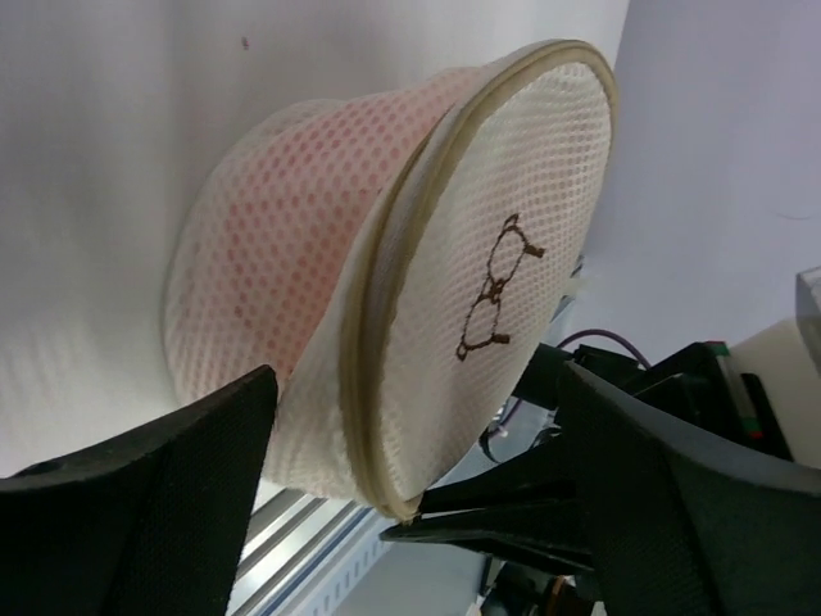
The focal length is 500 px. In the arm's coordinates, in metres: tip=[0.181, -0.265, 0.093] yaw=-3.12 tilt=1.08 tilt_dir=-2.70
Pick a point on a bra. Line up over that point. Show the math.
Bra: pixel (276, 218)
Spot straight below the gripper: (215, 303)
Offset right in the image ≈ 0.000 m
Offset up in the image ≈ 0.039 m
Image right, in the arm's axes = (cos(yaw), sin(yaw)) = (cos(-3.12), sin(-3.12)) = (-1.000, -0.022)
Image up, in the arm's axes = (-sin(yaw), cos(yaw)) = (0.022, -1.000)
Move = offset right * image right + offset up * image up = 0.000 * (-1.000, -0.022) + 0.039 * (0.022, -1.000) = (0.001, -0.039) m
Target = tip + move = (0.181, -0.265) + (0.001, -0.039) = (0.182, -0.304) m
Distance to move = sqrt(0.001^2 + (-0.039)^2) = 0.039 m
Lined up to begin with (within 0.02 m)? 0.039 >= 0.02, so no
